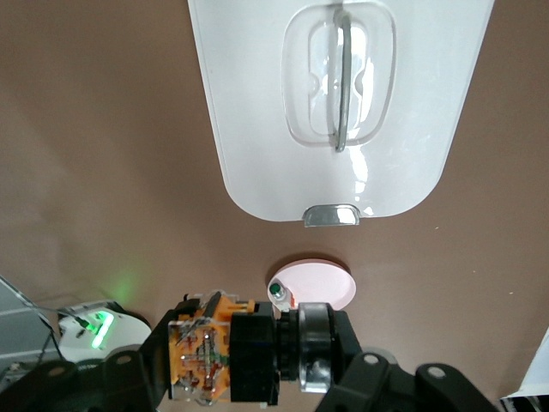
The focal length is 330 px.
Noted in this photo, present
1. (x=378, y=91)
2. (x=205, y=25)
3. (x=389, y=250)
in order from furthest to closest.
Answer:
(x=389, y=250) → (x=378, y=91) → (x=205, y=25)

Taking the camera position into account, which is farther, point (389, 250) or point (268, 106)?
point (389, 250)

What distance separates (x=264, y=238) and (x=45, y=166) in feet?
1.244

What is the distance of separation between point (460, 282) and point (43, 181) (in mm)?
814

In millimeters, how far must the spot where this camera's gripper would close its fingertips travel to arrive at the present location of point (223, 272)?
533

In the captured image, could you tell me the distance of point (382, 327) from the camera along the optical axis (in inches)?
31.83

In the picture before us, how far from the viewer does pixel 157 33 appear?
40.6 centimetres

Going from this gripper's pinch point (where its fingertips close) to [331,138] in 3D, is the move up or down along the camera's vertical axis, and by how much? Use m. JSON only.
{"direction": "up", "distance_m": 0.133}

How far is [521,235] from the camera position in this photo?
61.1 centimetres

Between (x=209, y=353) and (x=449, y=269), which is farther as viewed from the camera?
(x=449, y=269)

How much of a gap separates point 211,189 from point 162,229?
13.6 cm

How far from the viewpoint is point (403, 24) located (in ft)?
0.866

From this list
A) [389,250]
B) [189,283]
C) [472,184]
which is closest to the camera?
[472,184]

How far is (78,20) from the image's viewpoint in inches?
15.67

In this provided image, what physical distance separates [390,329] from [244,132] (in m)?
0.686

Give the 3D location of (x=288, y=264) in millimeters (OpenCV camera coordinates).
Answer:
(23, 110, 666)

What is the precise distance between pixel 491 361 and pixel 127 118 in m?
1.071

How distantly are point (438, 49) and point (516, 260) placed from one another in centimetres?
56.0

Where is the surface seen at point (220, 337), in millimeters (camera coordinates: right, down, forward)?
(-22, 49, 126)

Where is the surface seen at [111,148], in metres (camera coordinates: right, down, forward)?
(-0.252, -0.094, 0.504)

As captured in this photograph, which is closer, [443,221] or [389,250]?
[443,221]

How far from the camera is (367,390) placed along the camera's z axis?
9.2 cm

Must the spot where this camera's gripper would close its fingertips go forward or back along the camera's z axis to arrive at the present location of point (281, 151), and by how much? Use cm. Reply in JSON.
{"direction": "forward", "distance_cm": 17.4}

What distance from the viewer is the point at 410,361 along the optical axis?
91.6 cm

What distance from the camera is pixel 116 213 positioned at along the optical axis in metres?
0.586

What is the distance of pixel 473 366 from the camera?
93.3 centimetres

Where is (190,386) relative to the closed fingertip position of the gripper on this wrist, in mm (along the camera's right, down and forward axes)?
(-23, 5, -38)
